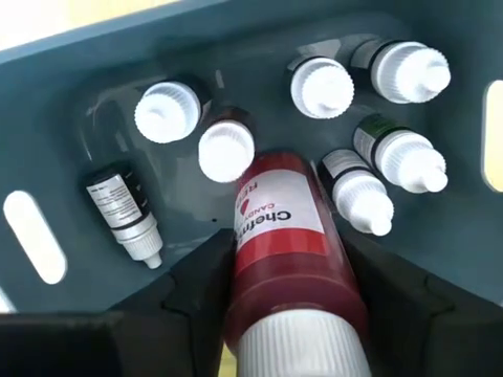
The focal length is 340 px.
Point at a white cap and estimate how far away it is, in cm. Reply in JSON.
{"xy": [302, 344], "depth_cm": 6.3}
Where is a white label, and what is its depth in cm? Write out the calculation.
Location: (110, 194)
Edges: (103, 181), (127, 223)
Size in pixels = √((127 − 103)² + (223 − 181)²) = 48 px
True size ≈ 1.9 cm
Distance = focal length × true size ÷ size in pixels = 340 × 1.9 ÷ 48 = 13.5 cm
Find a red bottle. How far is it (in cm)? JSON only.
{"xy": [292, 275], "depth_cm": 7.3}
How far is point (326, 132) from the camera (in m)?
0.137
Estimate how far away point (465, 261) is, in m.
0.108
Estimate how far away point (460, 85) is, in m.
0.105
